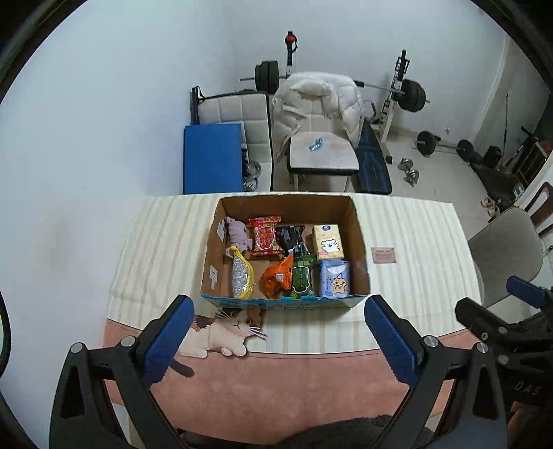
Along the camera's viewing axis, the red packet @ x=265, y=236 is 21.0 inches out.
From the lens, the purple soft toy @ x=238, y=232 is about 21.0 inches away.
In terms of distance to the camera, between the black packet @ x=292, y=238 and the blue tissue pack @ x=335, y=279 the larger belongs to the black packet.
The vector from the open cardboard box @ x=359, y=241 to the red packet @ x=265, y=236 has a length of 9.0 inches.
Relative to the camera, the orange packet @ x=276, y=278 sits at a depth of 17.6 inches.
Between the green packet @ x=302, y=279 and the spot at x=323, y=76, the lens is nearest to the green packet @ x=302, y=279.
